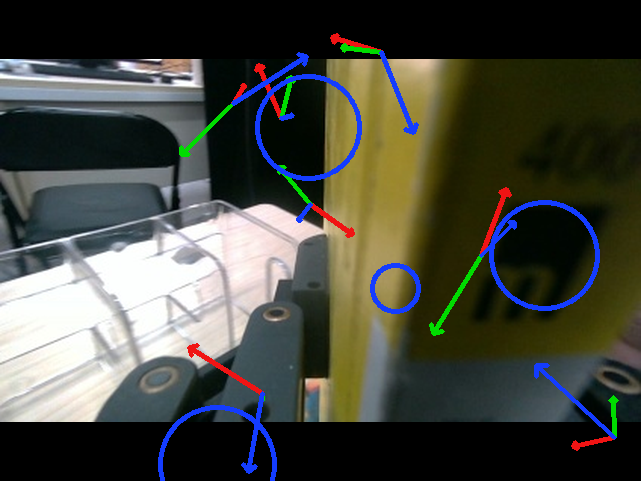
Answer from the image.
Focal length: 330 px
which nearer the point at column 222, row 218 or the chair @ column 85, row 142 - The point at column 222, row 218
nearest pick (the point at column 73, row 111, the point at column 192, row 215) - The point at column 192, row 215
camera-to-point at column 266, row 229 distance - 34.9 centimeters
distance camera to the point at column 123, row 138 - 86.2 centimeters
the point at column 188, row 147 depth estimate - 173.4 centimeters
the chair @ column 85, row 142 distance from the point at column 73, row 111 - 8.5 centimeters
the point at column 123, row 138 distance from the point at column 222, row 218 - 66.0 centimeters
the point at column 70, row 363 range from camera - 33.5 centimeters
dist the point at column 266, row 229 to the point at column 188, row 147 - 160.2 centimeters
